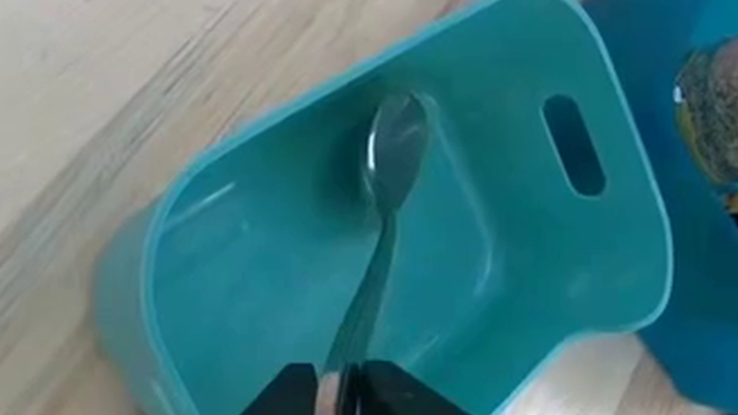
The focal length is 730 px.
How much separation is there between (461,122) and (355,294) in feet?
0.221

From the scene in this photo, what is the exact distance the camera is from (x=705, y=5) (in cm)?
24.3

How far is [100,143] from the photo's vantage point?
0.597ft

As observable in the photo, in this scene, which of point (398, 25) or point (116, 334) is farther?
point (398, 25)

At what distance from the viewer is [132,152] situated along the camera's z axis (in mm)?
187

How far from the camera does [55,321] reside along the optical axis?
0.553ft

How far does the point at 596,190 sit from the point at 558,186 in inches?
0.44

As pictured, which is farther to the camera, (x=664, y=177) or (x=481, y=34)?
(x=664, y=177)

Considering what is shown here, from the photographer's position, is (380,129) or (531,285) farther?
(531,285)

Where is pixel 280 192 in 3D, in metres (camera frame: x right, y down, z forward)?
(-0.026, -0.004, 0.212)

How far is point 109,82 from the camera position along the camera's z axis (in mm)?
185

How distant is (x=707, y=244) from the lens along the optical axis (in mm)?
250

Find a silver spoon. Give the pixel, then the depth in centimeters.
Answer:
[396, 152], 22.5 centimeters

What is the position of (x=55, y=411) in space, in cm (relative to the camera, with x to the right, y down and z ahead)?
(-7.6, 4.9, 16.6)

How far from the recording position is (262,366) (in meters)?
0.203

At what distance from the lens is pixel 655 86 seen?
9.05 inches

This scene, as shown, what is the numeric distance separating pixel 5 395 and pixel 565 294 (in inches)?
6.60

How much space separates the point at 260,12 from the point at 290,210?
2.33 inches
